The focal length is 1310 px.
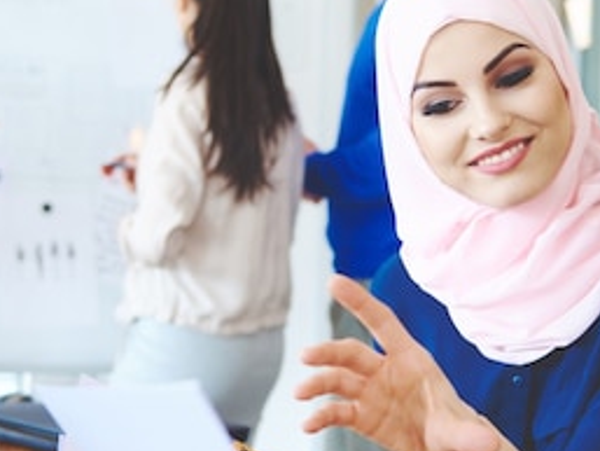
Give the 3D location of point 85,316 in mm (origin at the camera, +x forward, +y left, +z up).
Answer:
(3516, 570, -243)

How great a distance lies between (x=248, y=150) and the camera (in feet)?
9.05

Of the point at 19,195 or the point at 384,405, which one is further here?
the point at 19,195

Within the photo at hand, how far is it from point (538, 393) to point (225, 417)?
1627 mm

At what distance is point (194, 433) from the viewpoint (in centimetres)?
73

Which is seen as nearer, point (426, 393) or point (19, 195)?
point (426, 393)

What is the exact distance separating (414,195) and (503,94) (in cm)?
21

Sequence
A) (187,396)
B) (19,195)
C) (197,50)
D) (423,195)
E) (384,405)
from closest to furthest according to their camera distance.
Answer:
(187,396) < (384,405) < (423,195) < (197,50) < (19,195)

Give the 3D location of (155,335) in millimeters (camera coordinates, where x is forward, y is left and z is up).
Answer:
(2891, 317, -241)

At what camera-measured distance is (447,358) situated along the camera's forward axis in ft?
5.02

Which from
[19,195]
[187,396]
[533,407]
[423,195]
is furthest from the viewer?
[19,195]

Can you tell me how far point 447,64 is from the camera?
5.06 ft

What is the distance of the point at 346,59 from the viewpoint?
3.93 meters

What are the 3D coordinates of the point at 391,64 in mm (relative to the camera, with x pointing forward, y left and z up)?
(1634, -114, 202)

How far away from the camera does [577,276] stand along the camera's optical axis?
1414 mm

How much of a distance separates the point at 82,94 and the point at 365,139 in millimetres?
1072

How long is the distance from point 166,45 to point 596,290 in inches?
94.2

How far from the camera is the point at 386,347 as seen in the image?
38.2 inches

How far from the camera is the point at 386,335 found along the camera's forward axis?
0.97 meters

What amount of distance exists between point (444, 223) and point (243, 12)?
1259 millimetres

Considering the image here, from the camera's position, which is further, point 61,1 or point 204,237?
point 61,1

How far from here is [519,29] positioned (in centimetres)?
154

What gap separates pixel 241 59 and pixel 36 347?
1152 mm
